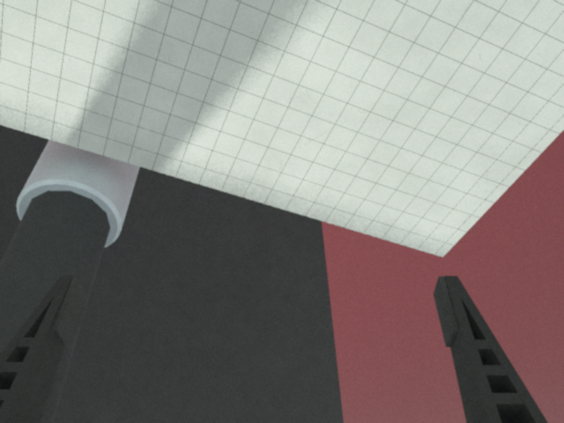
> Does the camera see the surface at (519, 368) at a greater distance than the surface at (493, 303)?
Yes.
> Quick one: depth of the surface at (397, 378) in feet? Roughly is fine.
8 feet.
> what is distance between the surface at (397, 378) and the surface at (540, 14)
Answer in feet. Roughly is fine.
8 feet.
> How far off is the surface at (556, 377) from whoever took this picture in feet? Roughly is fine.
8 feet.
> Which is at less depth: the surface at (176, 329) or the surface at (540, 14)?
The surface at (540, 14).
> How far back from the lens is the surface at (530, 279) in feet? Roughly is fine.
6 feet.
